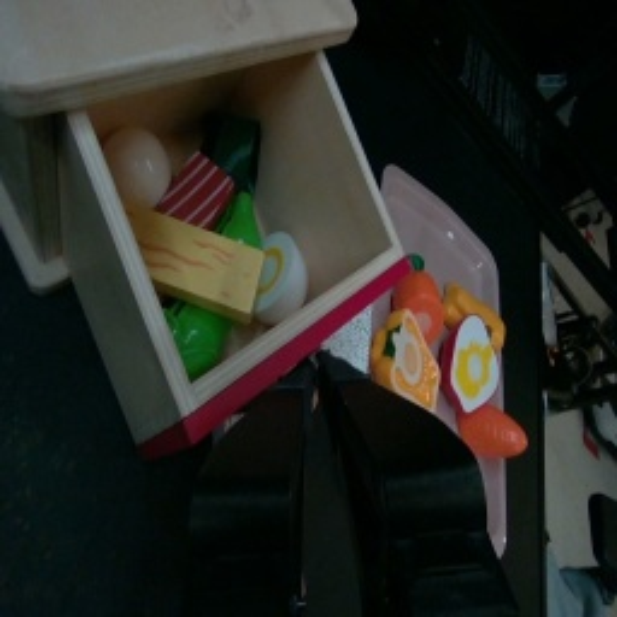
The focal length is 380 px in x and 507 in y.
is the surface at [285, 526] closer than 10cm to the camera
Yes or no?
Yes
